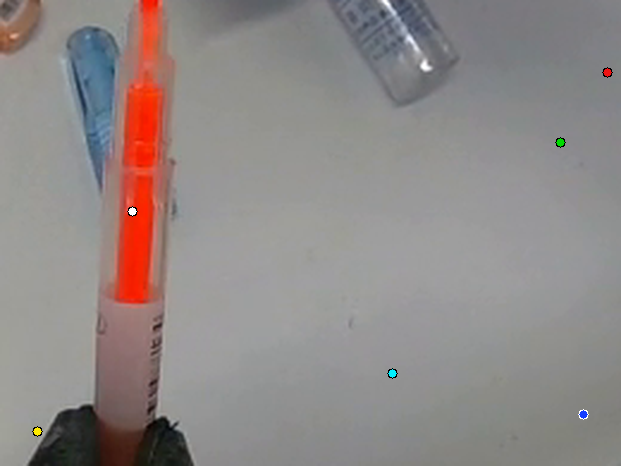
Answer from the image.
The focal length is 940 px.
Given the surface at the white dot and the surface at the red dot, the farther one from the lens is the surface at the red dot.
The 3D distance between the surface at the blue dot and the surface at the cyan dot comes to 3.8 inches.
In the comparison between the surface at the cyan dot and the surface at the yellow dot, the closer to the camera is the surface at the yellow dot.
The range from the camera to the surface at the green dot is 18.5 inches.
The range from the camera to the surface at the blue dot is 17.5 inches.
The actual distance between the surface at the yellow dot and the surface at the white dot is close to 9.7 inches.
